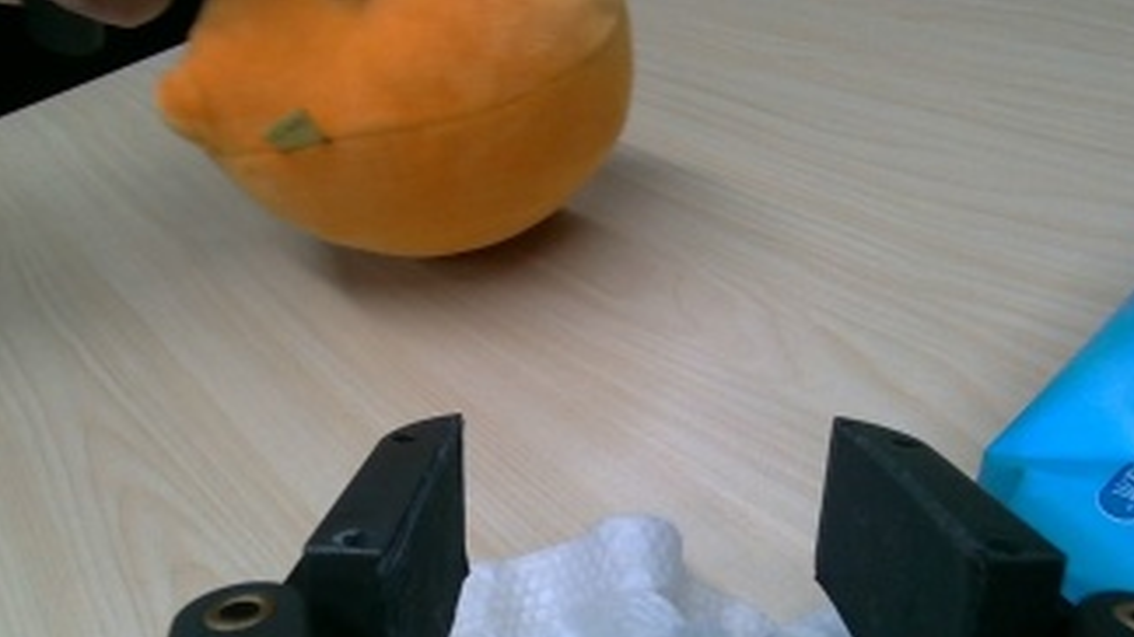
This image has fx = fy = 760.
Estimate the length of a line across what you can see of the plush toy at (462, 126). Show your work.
Real size: about 14.3 cm
Opposite edges: (173, 126), (621, 126)
Size in the image = 621 - 173 = 448 px
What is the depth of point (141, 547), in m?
0.218
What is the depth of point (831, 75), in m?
0.358
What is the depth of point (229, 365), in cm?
27.0
